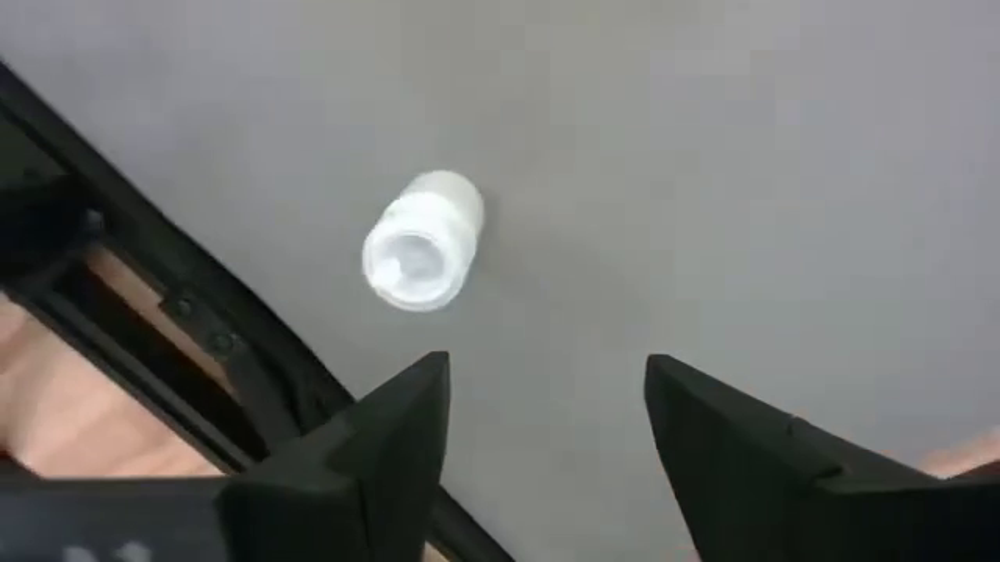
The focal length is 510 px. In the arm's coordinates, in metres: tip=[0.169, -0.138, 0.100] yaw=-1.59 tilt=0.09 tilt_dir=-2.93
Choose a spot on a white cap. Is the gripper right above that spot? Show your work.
White cap: at (422, 241)
Going straight down, the gripper lands at: (525, 227)
Error right in the image ≈ -0.033 m
Error up in the image ≈ 0.014 m, ignoring height (the point only appears below the landing spot because of the viewpoint)
Image right, in the arm's axes = (cos(yaw), sin(yaw)) = (cos(-1.59), sin(-1.59)) = (-0.019, -1.000)
Image up, in the arm's axes = (-sin(yaw), cos(yaw)) = (1.000, -0.019)
Move = error right × image right + error up × image up = -0.033 × (-0.019, -1.000) + 0.014 × (1.000, -0.019) = (0.015, 0.033) m
New position = tip + move = (0.169, -0.138) + (0.015, 0.033) = (0.184, -0.105) m
Length of the move = √(0.015² + 0.033²) = 0.036 m
Lined up (within 0.02 m)? 0.036 ≥ 0.02, so no
